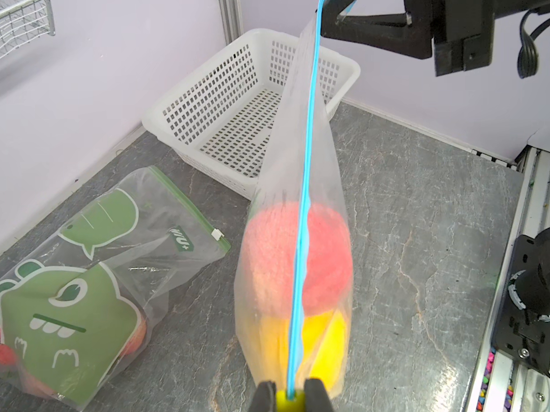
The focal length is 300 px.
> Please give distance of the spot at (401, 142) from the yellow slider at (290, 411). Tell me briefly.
626 mm
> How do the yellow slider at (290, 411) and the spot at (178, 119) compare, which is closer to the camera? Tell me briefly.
The yellow slider at (290, 411), it seems.
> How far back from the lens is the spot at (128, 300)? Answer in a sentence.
Its depth is about 394 mm.
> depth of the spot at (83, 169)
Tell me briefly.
Close to 618 mm.
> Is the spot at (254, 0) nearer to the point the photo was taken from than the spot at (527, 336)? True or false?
false
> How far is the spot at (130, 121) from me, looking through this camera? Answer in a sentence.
It's about 674 mm away.
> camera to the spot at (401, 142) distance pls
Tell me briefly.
623 mm from the camera.
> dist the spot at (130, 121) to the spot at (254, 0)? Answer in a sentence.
That's roughly 391 mm.
